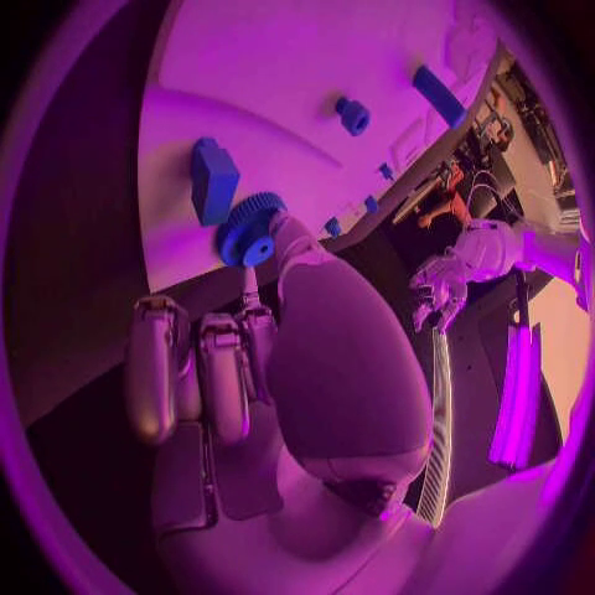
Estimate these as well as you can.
**What's the spatial distance between pixel (336, 123) and pixel (165, 251) (centimeters)? A rough figure will do. Use a full sentence.**
distance from pixel (336, 123) to pixel (165, 251) is roughly 13 cm

**What's the spatial distance between pixel (159, 166) and pixel (263, 191) (centimeters)? A rough figure will do. Use a full sentence.**
distance from pixel (159, 166) to pixel (263, 191) is roughly 7 cm

**What's the spatial distance between pixel (243, 232) and pixel (332, 167) (centimeters)? A rough figure will do. Use a full sentence.**
distance from pixel (243, 232) to pixel (332, 167) is roughly 9 cm

**is pixel (243, 232) closer than 20 cm to the camera
Reply YES or NO.**
YES.

**I wonder if pixel (165, 251) is further away from the camera than pixel (301, 203). Reply YES or NO.**
NO.

**What's nearer the camera in this picture, pixel (159, 166) or pixel (332, 167)? Use a full sentence.**
Of the two, pixel (159, 166) and pixel (332, 167), the one nearest the camera is pixel (159, 166).

